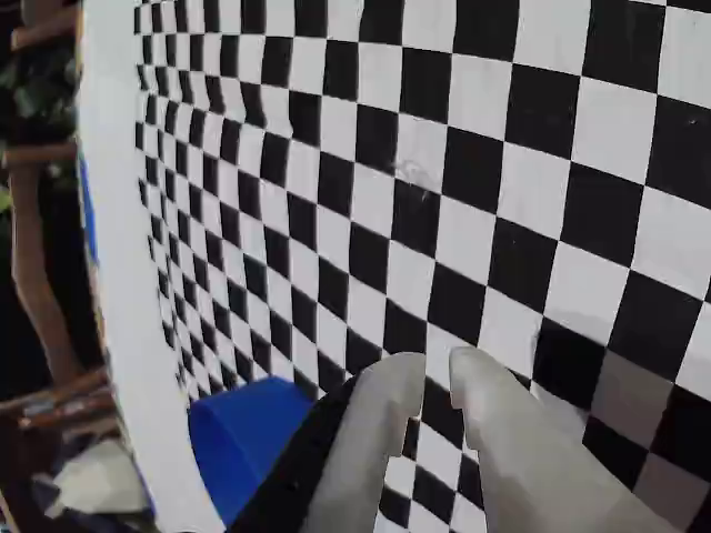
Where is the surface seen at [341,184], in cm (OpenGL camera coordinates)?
(-1.9, 2.6, -20.4)

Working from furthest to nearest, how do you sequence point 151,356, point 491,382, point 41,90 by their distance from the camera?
1. point 41,90
2. point 151,356
3. point 491,382

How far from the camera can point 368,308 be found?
0.209 metres

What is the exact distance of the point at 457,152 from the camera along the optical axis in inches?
6.37

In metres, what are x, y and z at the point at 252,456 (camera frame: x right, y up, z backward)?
(-0.058, -0.078, -0.226)

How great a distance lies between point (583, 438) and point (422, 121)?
9.8cm

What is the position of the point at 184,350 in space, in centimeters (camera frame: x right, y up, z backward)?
(-14.2, -5.9, -38.0)

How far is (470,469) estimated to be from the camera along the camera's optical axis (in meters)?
0.191

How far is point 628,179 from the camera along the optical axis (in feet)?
0.408

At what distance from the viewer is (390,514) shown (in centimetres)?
23.5

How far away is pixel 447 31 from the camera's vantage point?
0.153 meters

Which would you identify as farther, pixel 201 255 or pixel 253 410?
pixel 201 255

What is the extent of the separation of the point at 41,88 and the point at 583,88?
993 mm

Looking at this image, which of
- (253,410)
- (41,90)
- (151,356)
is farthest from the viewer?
(41,90)

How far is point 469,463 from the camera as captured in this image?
190 mm

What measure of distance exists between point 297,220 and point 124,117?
0.240 metres

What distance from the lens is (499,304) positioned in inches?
6.42

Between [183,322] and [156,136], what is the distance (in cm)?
11.9

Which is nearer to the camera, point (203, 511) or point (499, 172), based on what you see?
point (499, 172)

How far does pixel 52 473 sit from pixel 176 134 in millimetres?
1253

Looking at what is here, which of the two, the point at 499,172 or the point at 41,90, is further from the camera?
the point at 41,90

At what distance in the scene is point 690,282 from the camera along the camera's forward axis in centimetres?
11.8

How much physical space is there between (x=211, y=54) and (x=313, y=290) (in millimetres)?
123
